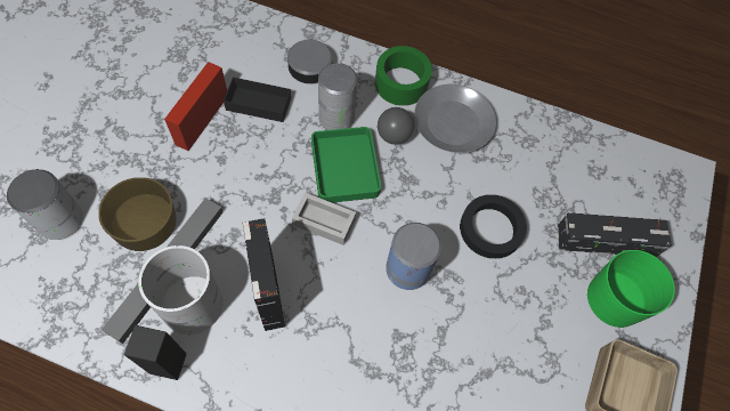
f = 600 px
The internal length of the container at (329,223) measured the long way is 3.1 inches.
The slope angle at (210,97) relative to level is 90 deg.
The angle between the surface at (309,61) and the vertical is 90 deg.
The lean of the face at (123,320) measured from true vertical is 89 deg.
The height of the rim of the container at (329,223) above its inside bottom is 0.8 inches.
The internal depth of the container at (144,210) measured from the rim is 1.8 inches.
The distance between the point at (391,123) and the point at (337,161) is 4.7 inches.
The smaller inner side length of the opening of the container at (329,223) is 1.5 inches.
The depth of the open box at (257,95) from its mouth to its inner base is 1.1 inches.
